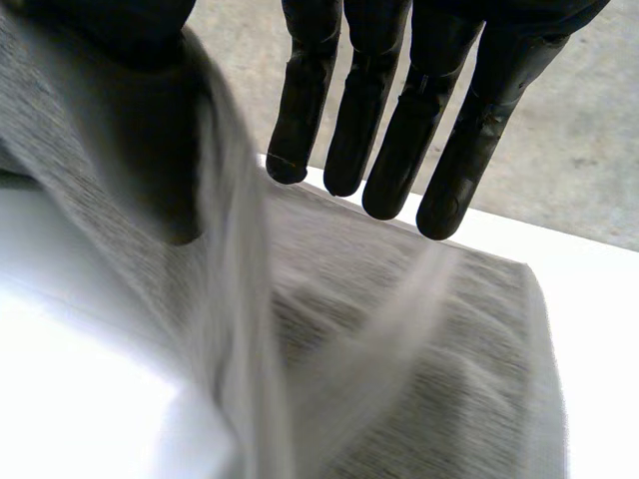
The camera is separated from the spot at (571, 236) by 59 centimeters.
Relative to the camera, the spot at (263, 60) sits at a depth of 69 centimeters.
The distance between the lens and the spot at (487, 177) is 62 centimeters.
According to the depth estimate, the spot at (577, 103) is 55 centimeters from the camera.
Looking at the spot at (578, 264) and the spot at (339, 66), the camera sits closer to the spot at (578, 264).
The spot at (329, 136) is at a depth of 69 centimeters.
